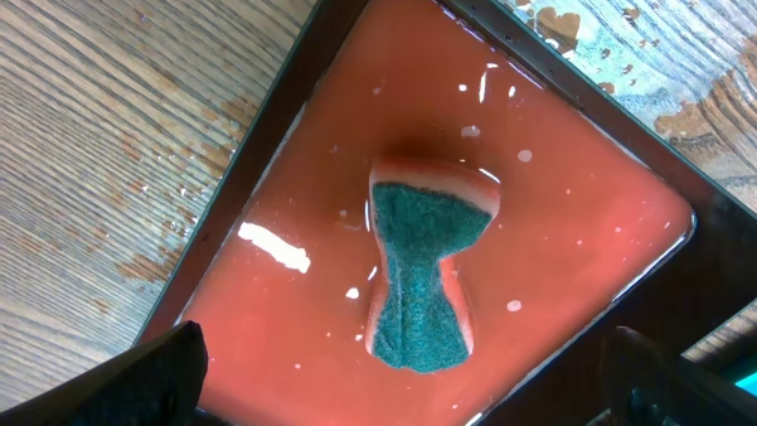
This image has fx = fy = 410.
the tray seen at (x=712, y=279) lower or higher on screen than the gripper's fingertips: higher
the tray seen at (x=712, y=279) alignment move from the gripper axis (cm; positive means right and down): +12.8, +3.0
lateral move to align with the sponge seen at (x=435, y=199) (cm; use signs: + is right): +1.2
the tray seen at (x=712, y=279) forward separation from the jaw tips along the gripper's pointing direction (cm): 6.5
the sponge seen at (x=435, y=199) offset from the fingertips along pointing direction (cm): 6.7
